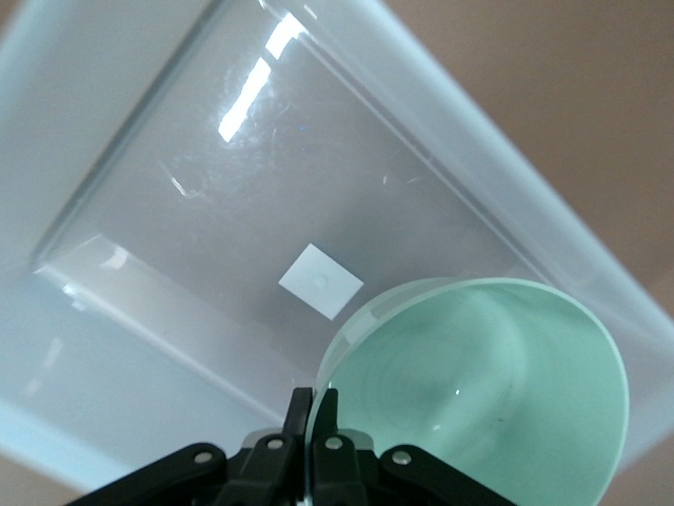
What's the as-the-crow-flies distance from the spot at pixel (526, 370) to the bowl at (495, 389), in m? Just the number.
0.018
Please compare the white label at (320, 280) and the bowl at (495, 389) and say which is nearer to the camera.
bowl
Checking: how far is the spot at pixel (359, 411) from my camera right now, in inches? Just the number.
7.7
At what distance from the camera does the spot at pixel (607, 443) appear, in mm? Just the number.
156
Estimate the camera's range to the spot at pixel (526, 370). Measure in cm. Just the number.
19.0
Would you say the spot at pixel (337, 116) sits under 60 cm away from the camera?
yes
